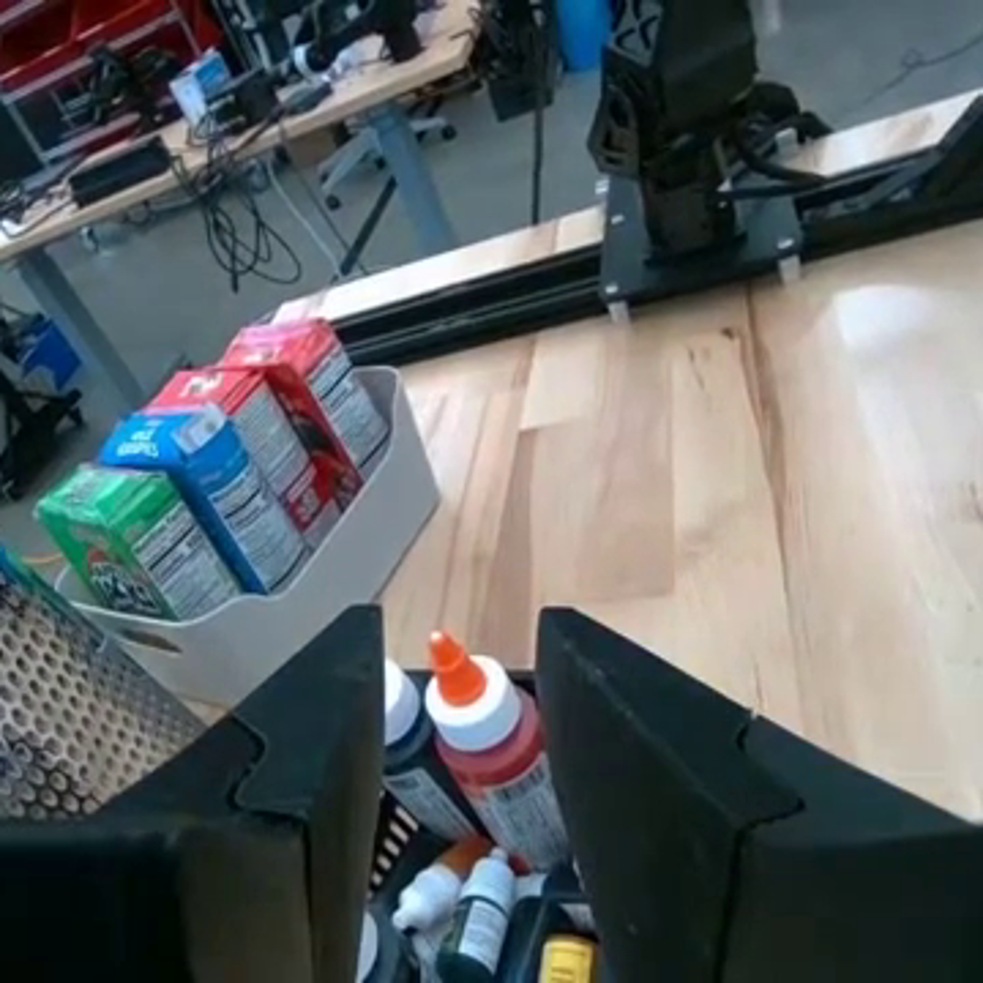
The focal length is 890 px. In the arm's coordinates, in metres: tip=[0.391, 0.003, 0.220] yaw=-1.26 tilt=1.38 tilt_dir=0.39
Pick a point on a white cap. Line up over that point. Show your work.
White cap: at (476, 724)
Where the gripper would land: below the picture
Offset right in the picture ~ -0.032 m
Offset up in the picture ~ 0.109 m
Picture right, in the arm's axes = (cos(yaw), sin(yaw)) = (cos(-1.26), sin(-1.26)) = (0.306, -0.952)
Picture up, in the arm's axes = (-sin(yaw), cos(yaw)) = (0.952, 0.306)
Move = offset right * picture right + offset up * picture up = -0.032 * (0.306, -0.952) + 0.109 * (0.952, 0.306) = (0.094, 0.064) m
Target = tip + move = (0.391, 0.003) + (0.094, 0.064) = (0.485, 0.067) m
Distance to move = sqrt(0.094**2 + 0.064**2) = 0.114 m
Already lined up (within 0.02 m)? 0.114 >= 0.02, so no
